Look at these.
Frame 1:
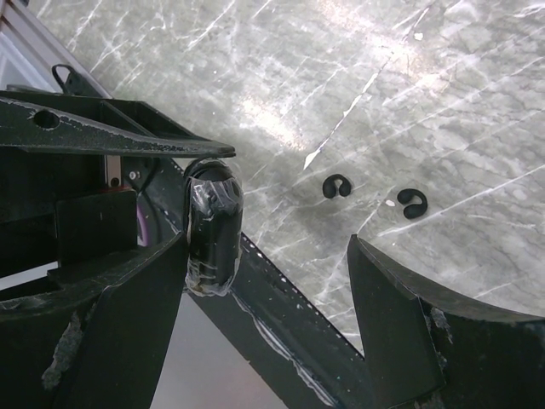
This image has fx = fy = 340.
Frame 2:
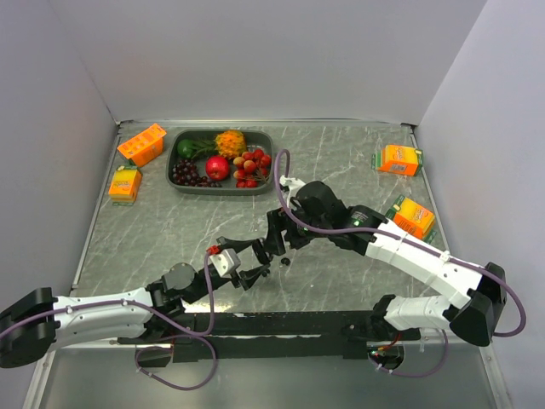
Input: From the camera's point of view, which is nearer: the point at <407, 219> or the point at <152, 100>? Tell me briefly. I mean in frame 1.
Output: The point at <407, 219>, it seems.
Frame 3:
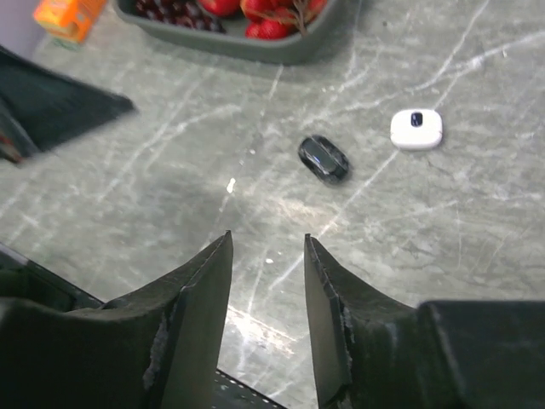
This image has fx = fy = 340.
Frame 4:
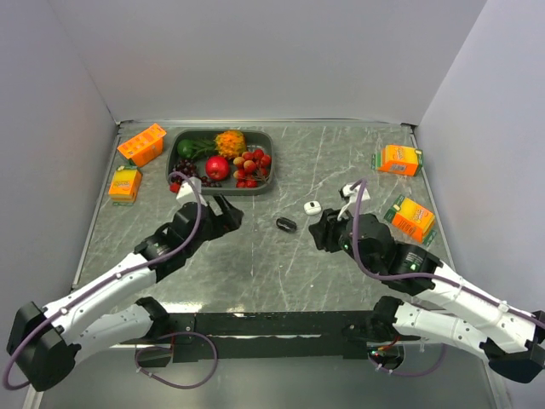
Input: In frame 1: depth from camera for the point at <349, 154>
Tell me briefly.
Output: Its depth is about 31.5 cm.
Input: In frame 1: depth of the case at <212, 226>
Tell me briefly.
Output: Estimated at 14.3 cm.
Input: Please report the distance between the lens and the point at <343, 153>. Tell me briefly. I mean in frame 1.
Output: About 31.8 cm.
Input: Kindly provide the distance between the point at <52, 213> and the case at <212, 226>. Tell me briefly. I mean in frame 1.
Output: Somewhere around 10.5 cm.
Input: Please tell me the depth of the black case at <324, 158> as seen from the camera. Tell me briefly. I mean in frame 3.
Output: Roughly 37.8 cm from the viewpoint.
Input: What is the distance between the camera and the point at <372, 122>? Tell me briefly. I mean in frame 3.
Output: 40.1 cm.
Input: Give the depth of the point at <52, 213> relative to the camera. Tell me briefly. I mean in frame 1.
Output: Close to 18.4 cm.
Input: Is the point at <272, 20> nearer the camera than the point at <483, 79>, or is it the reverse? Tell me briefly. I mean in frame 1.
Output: The point at <483, 79>.
